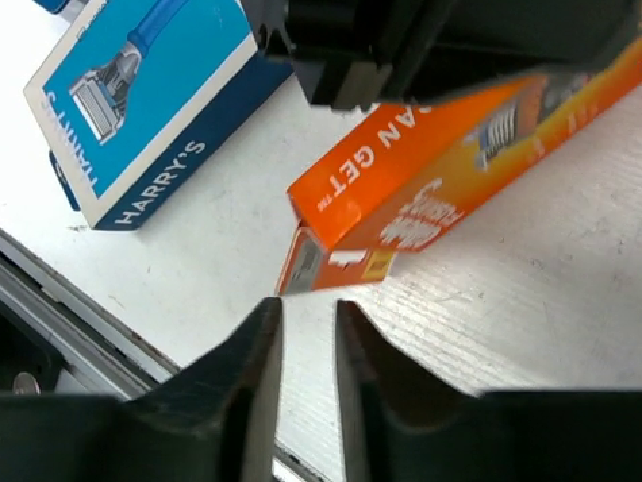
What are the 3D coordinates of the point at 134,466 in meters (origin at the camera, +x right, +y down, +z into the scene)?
(-0.013, 0.016, 0.037)

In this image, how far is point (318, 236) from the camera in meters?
0.157

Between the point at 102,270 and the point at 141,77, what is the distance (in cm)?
13.5

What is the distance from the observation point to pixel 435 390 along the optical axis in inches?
3.30

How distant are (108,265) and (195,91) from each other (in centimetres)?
14.4

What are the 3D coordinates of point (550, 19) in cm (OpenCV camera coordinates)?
(4.6, -4.5, 10.7)

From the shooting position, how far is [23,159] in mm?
390

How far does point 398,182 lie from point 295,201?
3.1 cm

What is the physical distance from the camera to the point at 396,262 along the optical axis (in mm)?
255

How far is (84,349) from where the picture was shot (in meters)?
0.359

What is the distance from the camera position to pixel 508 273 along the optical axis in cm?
23.2

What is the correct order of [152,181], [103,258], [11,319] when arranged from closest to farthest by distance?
[152,181] < [103,258] < [11,319]

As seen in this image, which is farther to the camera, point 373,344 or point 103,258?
point 103,258

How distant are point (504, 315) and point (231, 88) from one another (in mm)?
168

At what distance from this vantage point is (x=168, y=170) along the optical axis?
0.295 metres

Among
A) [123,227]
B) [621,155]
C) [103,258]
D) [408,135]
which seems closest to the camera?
[408,135]

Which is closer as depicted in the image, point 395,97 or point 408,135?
point 395,97

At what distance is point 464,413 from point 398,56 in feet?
0.203

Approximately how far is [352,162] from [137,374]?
0.832ft

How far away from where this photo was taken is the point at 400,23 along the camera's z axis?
0.247 feet

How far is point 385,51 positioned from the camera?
0.257 feet

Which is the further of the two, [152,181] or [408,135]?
[152,181]

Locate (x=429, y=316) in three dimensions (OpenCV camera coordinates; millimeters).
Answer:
(50, 35, 249)
